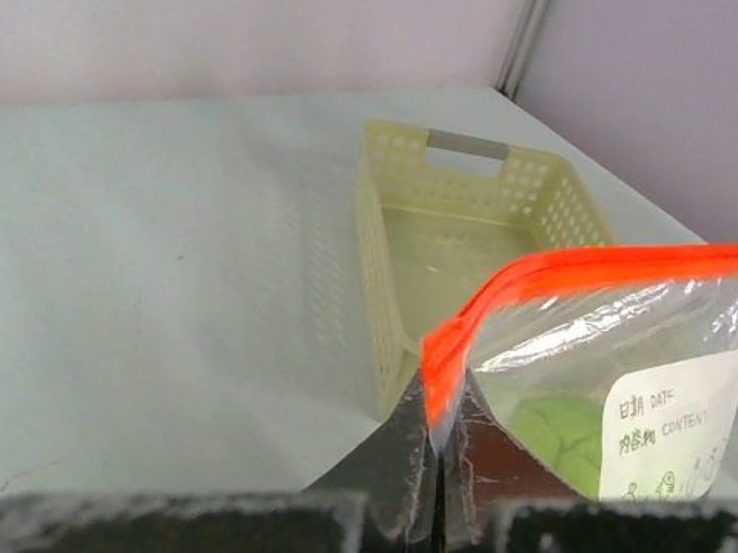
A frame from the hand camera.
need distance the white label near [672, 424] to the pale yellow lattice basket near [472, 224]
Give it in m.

Roughly 0.467 metres

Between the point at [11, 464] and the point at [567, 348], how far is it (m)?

Roughly 0.318 metres

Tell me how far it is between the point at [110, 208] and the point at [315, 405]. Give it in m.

Roughly 0.248 metres

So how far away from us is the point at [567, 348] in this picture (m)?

Roughly 0.179 metres

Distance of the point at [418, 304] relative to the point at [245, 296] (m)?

Roughly 0.136 metres

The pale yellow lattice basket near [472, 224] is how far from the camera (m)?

Roughly 0.661 metres

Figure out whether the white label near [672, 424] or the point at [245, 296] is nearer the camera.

The white label near [672, 424]

